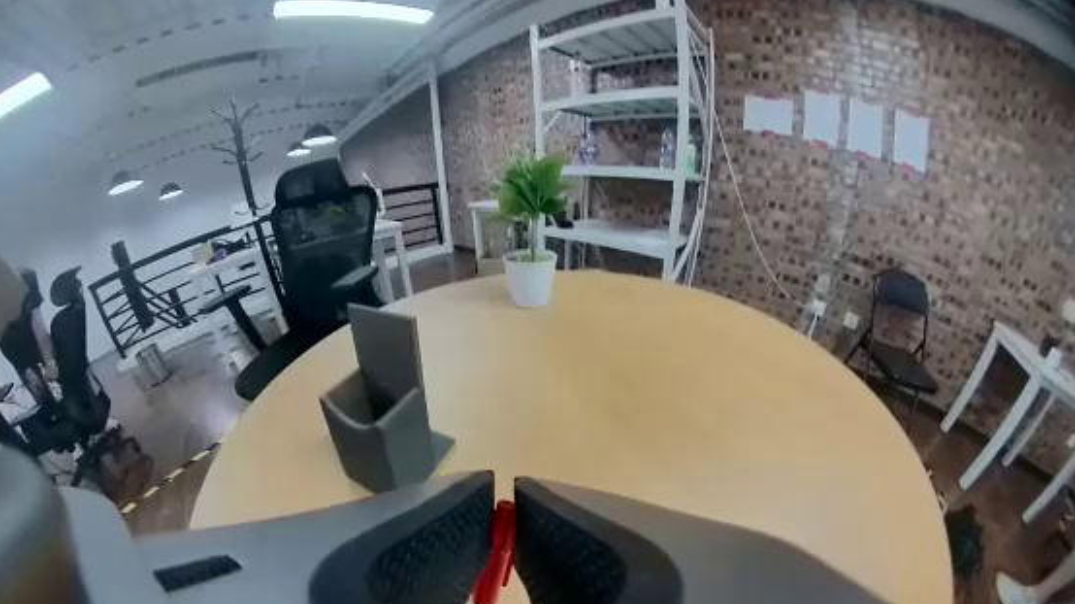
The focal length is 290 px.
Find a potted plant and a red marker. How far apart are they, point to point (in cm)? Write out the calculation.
Potted plant: pixel (530, 189), depth ≈ 46.9 cm
Red marker: pixel (497, 570), depth ≈ 9.9 cm
Difference across the image ≈ 34.4 cm
Depth difference = 46.9 − 9.9 = 37.0 cm
Straight-line distance = √(difference across the image² + depth difference²) = √(34.4² + 37.0²) = 50.5 cm
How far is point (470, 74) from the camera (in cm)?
251.3
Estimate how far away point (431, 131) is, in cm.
324.0
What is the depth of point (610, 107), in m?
1.481
